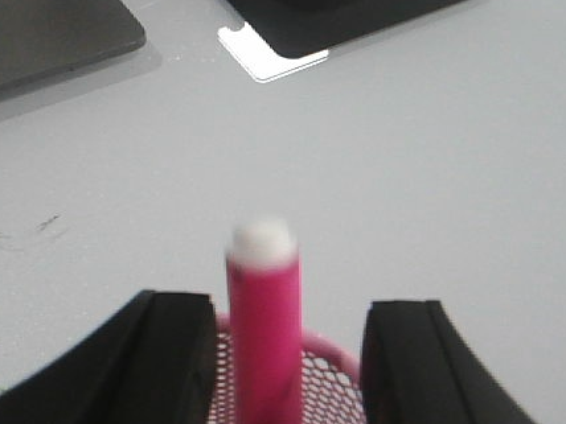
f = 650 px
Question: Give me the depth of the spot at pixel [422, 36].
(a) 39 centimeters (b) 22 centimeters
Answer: (a) 39 centimeters

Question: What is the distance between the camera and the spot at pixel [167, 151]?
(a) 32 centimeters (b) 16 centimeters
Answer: (a) 32 centimeters

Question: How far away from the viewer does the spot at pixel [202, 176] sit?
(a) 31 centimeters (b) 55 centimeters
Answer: (a) 31 centimeters

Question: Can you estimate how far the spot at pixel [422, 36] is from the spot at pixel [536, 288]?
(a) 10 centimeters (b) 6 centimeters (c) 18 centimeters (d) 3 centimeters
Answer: (c) 18 centimeters

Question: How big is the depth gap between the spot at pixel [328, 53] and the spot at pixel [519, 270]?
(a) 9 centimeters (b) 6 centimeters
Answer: (a) 9 centimeters

